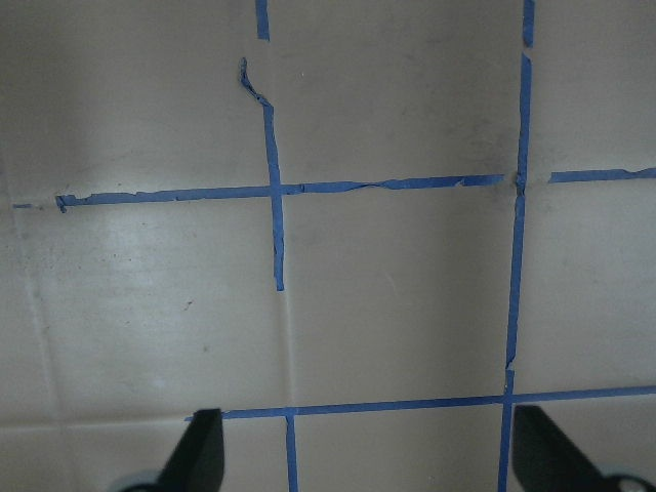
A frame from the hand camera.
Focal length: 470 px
Identify the one closer to the camera: pixel (596, 371) or pixel (376, 14).
Answer: pixel (376, 14)
How far is pixel (425, 291) from me, looking through this camera?
Answer: 485mm
What's the distance between pixel (425, 291) and pixel (344, 378)?
Answer: 127mm
What's the depth to pixel (371, 422)?
Answer: 519mm
